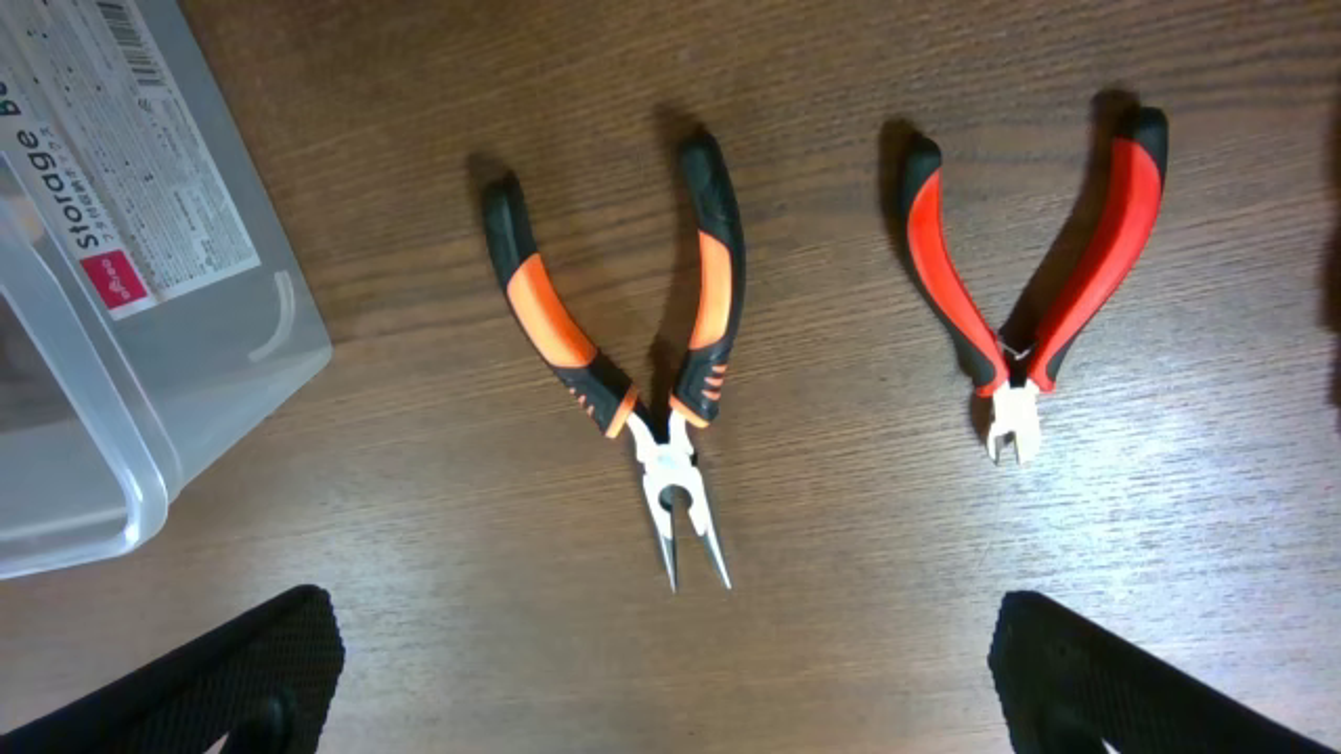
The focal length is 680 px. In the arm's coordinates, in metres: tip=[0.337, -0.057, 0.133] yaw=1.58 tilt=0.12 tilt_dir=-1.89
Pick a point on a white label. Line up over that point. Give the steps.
White label: pixel (86, 55)
Spot straight below the gripper: (712, 333)
Gap right in the picture: about -0.159 m
Gap up in the picture: about 0.077 m
Picture right, in the arm's axes = (cos(yaw), sin(yaw)) = (cos(1.58), sin(1.58)) = (-0.009, 1.000)
Picture up, in the arm's axes = (-sin(yaw), cos(yaw)) = (-1.000, -0.009)
Move = gap right * picture right + gap up * picture up = -0.159 * (-0.009, 1.000) + 0.077 * (-1.000, -0.009) = (-0.076, -0.160) m
New position = tip + move = (0.337, -0.057) + (-0.076, -0.160) = (0.261, -0.217) m
Length of the move = sqrt((-0.076)^2 + (-0.160)^2) = 0.177 m
Lined up before moving (within 0.02 m)? 0.177 >= 0.02, so no
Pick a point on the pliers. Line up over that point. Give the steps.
Pliers: pixel (602, 388)
Spot straight below the gripper: (712, 333)
Gap right in the picture: about -0.035 m
Gap up in the picture: about -0.022 m
Picture right, in the arm's axes = (cos(yaw), sin(yaw)) = (cos(1.58), sin(1.58)) = (-0.009, 1.000)
Picture up, in the arm's axes = (-sin(yaw), cos(yaw)) = (-1.000, -0.009)
Move = gap right * picture right + gap up * picture up = -0.035 * (-0.009, 1.000) + (-0.022) * (-1.000, -0.009) = (0.022, -0.035) m
New position = tip + move = (0.337, -0.057) + (0.022, -0.035) = (0.359, -0.092) m
Length of the move = sqrt(0.022^2 + (-0.035)^2) = 0.041 m
Lined up before moving (within 0.02 m)? 0.041 >= 0.02, so no
